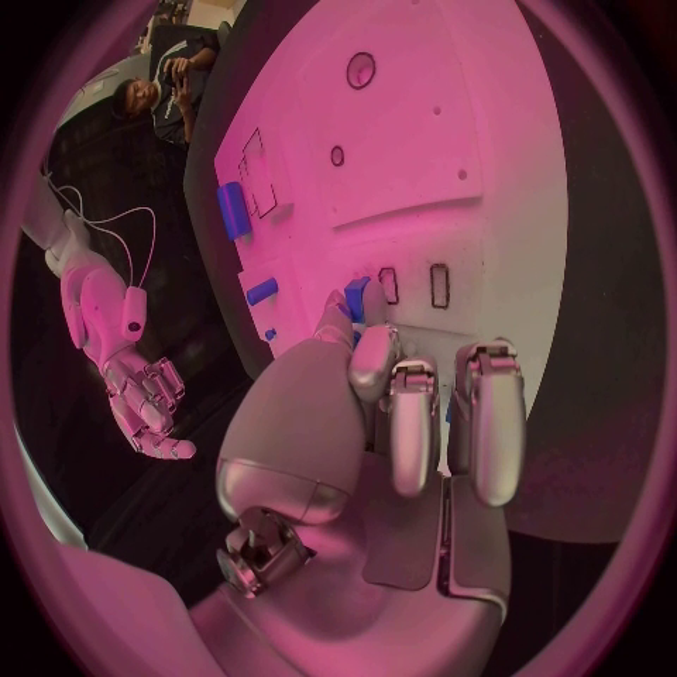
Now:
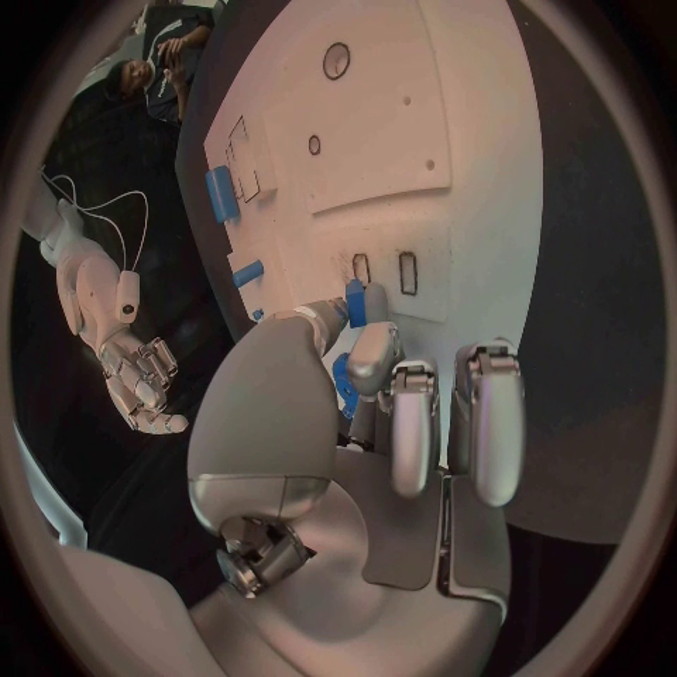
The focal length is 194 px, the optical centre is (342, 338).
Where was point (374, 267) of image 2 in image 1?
[402, 280]
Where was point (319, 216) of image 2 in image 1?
[341, 230]
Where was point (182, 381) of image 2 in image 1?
[187, 402]
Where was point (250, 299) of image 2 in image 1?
[262, 319]
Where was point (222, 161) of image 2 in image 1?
[233, 177]
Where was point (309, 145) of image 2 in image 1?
[331, 157]
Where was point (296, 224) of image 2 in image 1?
[315, 240]
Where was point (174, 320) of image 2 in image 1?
[180, 341]
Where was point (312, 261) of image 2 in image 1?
[332, 278]
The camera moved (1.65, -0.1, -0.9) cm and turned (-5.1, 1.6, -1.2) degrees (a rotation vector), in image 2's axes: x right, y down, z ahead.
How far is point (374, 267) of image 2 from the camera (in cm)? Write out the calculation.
Match in image 1: (402, 280)
Lens distortion: too large to triangulate
Depth by eye: about 13.6 cm
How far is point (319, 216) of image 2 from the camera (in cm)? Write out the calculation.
Match in image 1: (341, 230)
Lens distortion: too large to triangulate
Depth by eye: about 15.3 cm
